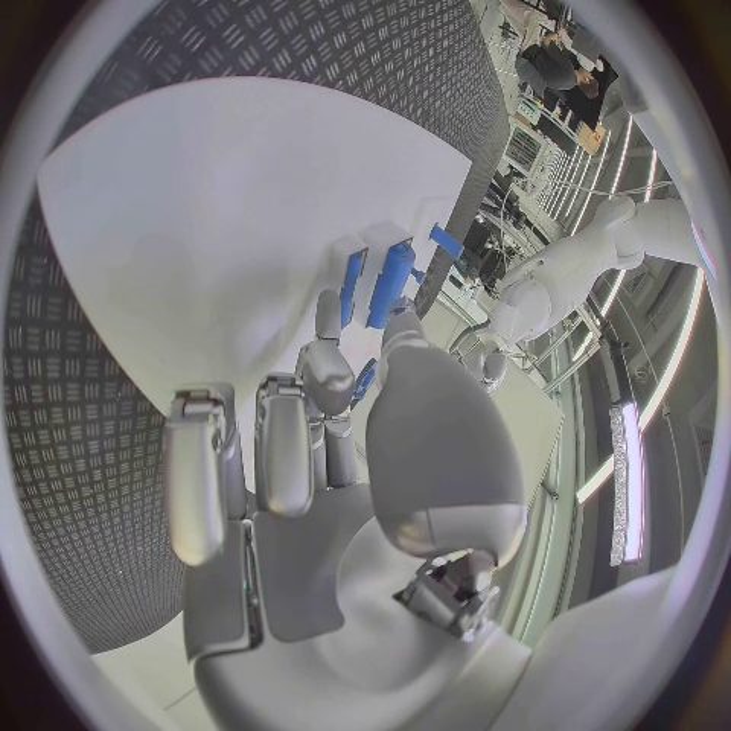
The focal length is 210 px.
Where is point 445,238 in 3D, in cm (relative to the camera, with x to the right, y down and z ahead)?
(10.9, -12.6, 22.3)

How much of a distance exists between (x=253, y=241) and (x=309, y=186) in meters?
0.032

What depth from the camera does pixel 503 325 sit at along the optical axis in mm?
331

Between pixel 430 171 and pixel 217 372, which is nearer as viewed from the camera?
pixel 217 372

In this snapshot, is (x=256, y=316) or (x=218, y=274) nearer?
(x=218, y=274)

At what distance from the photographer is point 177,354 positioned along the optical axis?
0.215ft

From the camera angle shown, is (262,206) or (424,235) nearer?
(262,206)

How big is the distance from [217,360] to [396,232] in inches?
5.59

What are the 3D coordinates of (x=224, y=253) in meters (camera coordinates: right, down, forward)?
(-0.051, -0.034, 0.064)

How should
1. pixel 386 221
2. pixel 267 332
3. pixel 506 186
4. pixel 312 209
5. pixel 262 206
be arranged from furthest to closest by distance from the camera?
pixel 506 186
pixel 386 221
pixel 267 332
pixel 312 209
pixel 262 206

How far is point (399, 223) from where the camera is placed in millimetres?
162

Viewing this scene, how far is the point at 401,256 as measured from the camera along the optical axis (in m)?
0.139

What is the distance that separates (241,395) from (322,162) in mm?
114

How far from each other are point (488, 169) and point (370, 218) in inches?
18.03

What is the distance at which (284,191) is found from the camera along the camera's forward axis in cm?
6.9

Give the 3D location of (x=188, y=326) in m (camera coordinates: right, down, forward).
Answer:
(-0.068, -0.012, 0.065)

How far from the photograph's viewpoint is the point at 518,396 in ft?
3.244

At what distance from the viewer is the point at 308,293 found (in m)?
0.122

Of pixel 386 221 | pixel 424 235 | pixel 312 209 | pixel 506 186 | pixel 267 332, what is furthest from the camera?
pixel 506 186

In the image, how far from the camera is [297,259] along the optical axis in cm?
9.8

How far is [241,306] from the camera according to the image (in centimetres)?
8.5

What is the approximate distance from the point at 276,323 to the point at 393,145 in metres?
0.116

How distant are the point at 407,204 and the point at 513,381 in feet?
4.123
